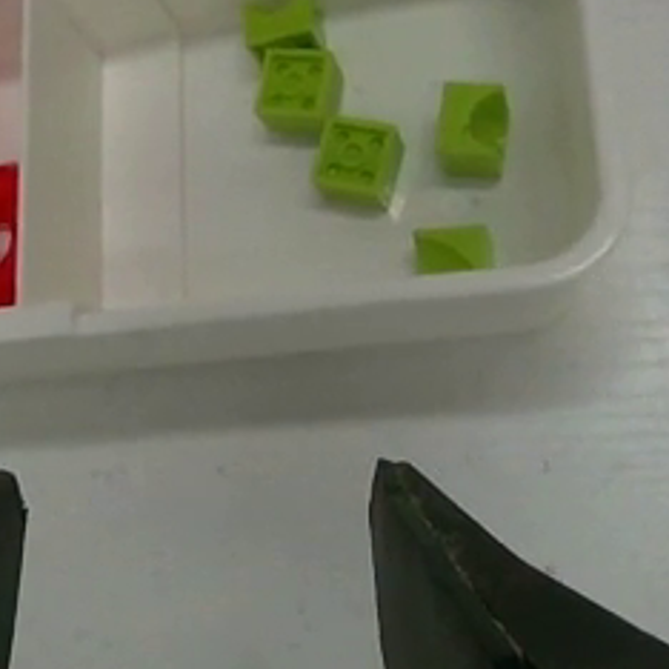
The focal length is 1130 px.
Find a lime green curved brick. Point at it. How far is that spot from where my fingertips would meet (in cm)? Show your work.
Where the fingertips would meet: at (194, 492), depth ~ 14.9 cm
Lime green curved brick: at (473, 110), depth ~ 23.9 cm
Forward = object depth - fingertip depth = 23.9 - 14.9 = 9.0 cm
Right of the fingertips ~ 5.6 cm
Down from the fingertips ~ -6.9 cm
Straight-line distance = sqrt(forward**2 + right**2 + down**2) = sqrt(9.0**2 + 5.6**2 + (-6.9)**2) = 12.6 cm
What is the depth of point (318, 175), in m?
0.254
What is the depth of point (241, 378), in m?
0.264
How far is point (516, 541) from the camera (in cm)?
23.6
